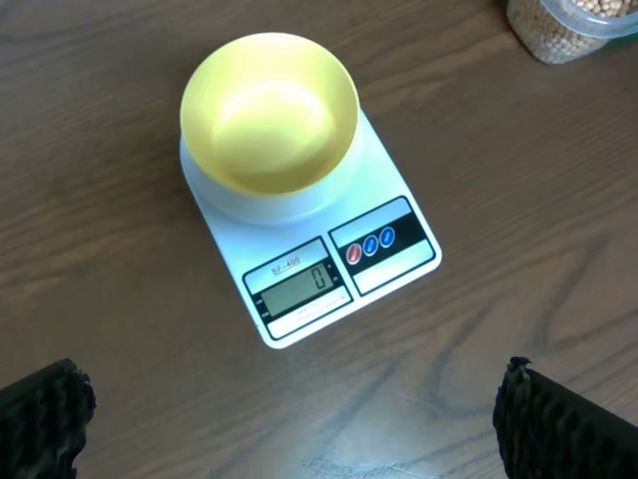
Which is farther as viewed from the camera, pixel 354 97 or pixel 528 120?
pixel 528 120

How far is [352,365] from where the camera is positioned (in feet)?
1.082

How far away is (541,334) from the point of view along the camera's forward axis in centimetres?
34.1

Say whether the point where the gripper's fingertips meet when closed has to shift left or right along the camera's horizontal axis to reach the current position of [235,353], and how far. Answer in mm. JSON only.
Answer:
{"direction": "left", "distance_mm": 58}

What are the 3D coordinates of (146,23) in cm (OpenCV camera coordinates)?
(-16.1, -20.1, 39.3)

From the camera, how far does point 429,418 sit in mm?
323

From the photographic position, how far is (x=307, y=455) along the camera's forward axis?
31.3 cm

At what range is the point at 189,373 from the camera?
32.3 centimetres

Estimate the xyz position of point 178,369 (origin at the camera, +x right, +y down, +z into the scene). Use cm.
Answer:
(-10.7, 9.9, 32.3)

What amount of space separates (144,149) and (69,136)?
68 mm

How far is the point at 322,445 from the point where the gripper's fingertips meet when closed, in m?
0.250

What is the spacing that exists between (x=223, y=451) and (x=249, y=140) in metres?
0.230

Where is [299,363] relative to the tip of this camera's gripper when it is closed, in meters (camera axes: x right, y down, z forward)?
(-0.009, 0.061, 0.233)

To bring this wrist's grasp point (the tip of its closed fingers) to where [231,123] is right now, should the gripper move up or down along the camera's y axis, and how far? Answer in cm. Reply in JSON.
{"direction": "up", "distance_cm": 12.2}

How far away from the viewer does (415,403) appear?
0.325 meters

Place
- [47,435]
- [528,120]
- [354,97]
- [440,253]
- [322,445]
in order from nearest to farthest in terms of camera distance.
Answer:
[47,435]
[354,97]
[322,445]
[440,253]
[528,120]

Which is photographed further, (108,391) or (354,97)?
(108,391)

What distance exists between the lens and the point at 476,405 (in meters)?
0.327

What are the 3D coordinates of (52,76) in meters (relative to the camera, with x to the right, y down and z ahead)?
(-0.242, -0.148, 0.376)

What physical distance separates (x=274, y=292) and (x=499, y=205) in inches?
7.83

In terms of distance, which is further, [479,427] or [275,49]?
[479,427]

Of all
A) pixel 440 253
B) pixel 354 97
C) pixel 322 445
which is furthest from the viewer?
pixel 440 253

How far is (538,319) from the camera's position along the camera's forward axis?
34.4 centimetres

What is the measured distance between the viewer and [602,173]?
1.230 feet

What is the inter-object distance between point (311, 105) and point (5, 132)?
27.1 cm

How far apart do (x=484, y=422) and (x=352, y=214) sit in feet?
0.598

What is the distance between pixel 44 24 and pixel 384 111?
12.87 inches
